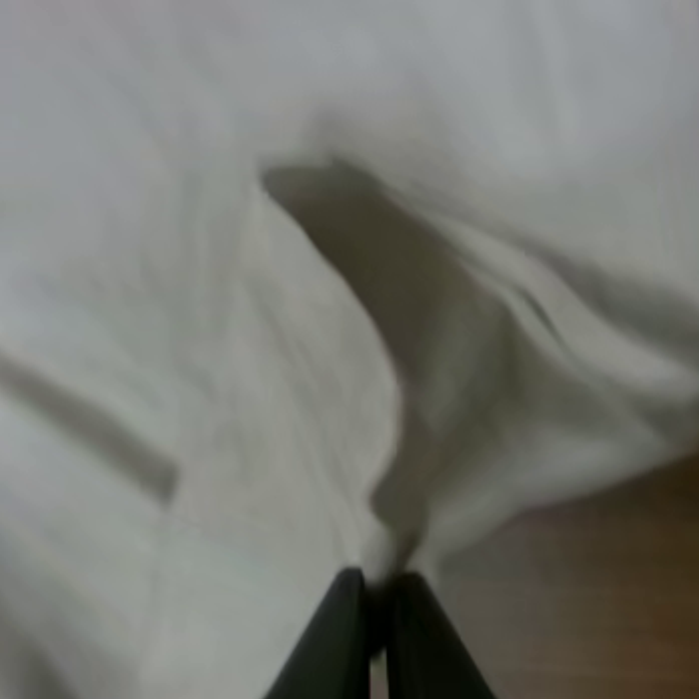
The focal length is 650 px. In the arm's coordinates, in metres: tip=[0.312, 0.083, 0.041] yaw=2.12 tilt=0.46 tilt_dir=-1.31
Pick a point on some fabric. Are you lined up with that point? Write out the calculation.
Fabric: pixel (261, 281)
Spot straight below the gripper: (497, 455)
Error right in the picture: about -0.061 m
Error up in the picture: about 0.033 m
Picture right, in the arm's axes = (cos(yaw), sin(yaw)) = (cos(2.12), sin(2.12)) = (-0.522, 0.853)
Picture up, in the arm's axes = (-sin(yaw), cos(yaw)) = (-0.853, -0.522)
Move = error right * picture right + error up * picture up = -0.061 * (-0.522, 0.853) + 0.033 * (-0.853, -0.522) = (0.004, -0.069) m
New position = tip + move = (0.312, 0.083) + (0.004, -0.069) = (0.316, 0.014) m
Distance to move = sqrt(0.004^2 + (-0.069)^2) = 0.069 m
Lined up (within 0.02 m)? 0.069 >= 0.02, so no
